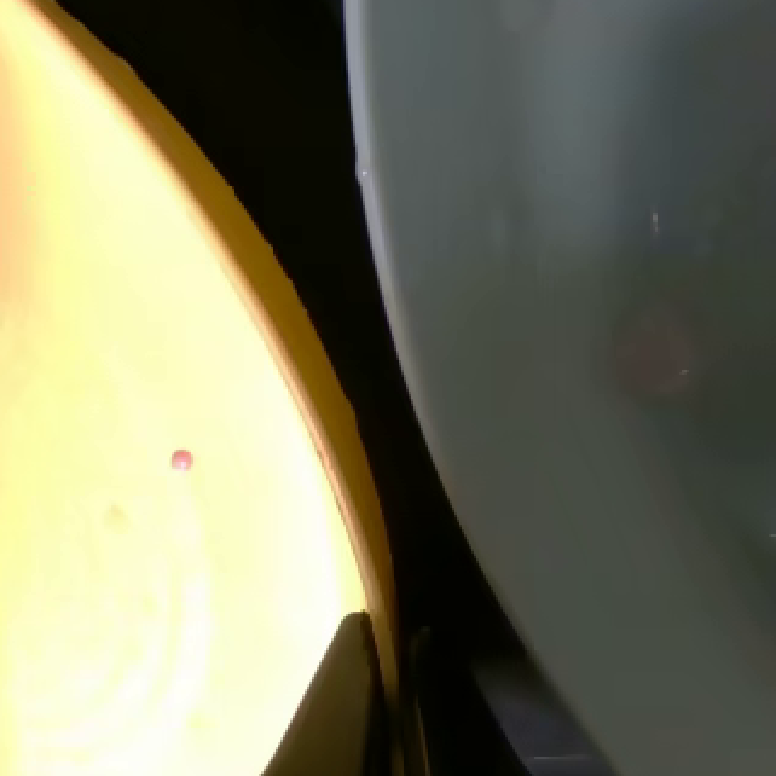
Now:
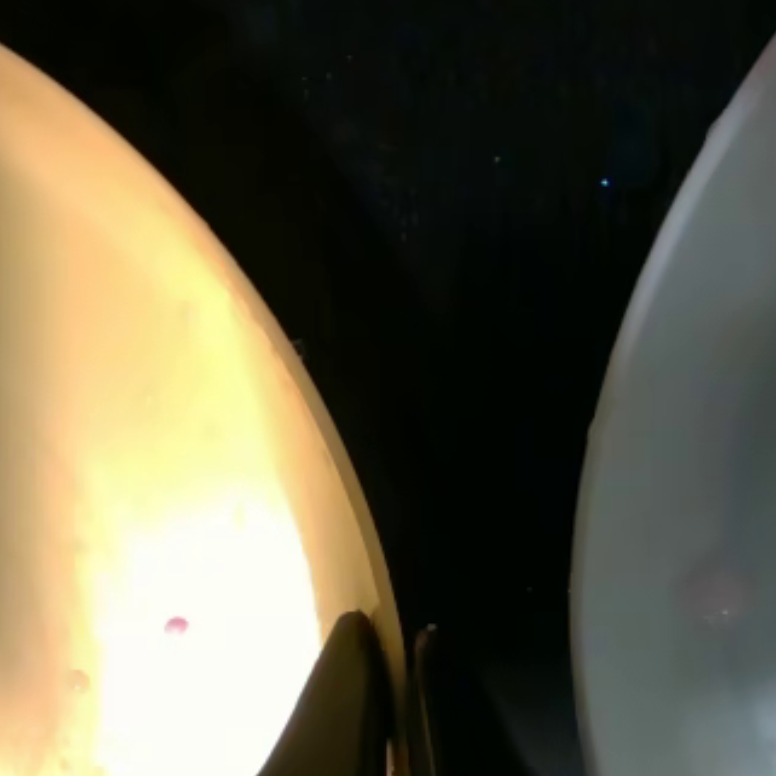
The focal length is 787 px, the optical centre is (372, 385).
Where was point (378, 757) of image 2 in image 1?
on the gripper
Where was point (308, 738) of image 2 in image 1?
on the gripper
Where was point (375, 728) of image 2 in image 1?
on the gripper
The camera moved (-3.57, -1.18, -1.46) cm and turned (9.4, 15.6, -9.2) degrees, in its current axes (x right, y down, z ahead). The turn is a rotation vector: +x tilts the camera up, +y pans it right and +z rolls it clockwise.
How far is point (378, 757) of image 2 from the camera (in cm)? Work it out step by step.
Match in image 1: it moves with the camera, so can't triangulate
Depth by eye ≈ 6.3 cm
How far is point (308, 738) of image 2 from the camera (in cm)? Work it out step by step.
Match in image 1: it moves with the camera, so can't triangulate
Depth by eye ≈ 6.5 cm
